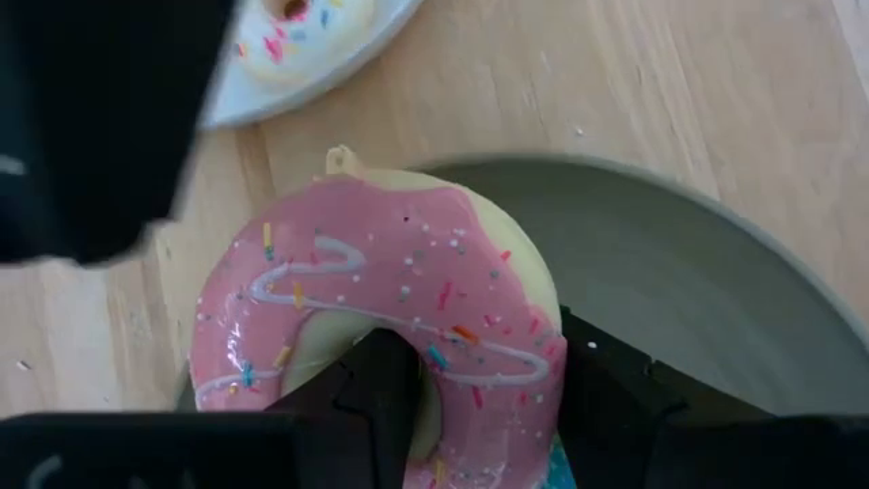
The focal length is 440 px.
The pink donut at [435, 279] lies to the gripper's left.
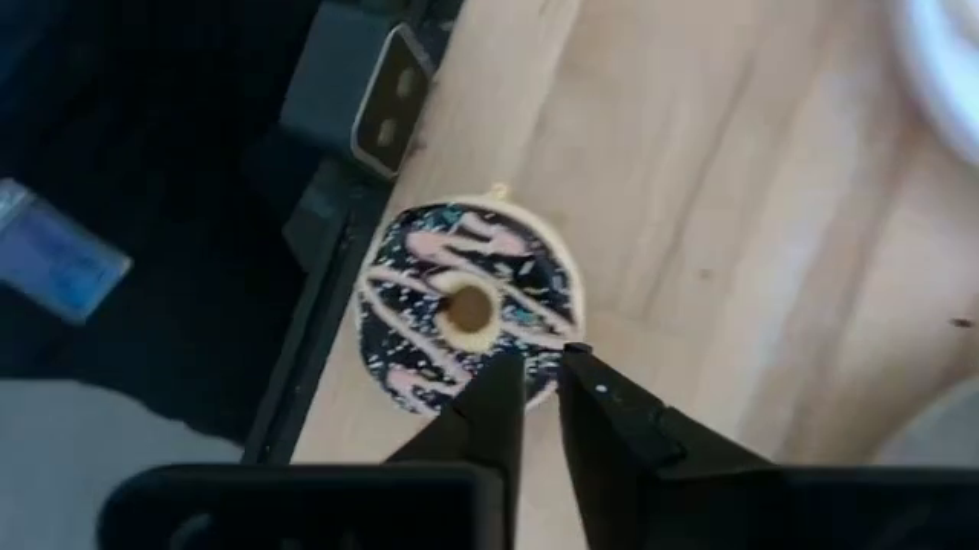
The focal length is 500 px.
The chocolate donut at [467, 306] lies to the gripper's left.
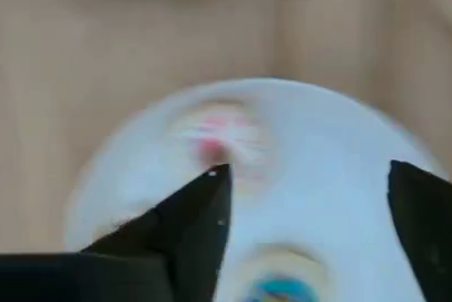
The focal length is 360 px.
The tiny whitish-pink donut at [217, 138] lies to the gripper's left.
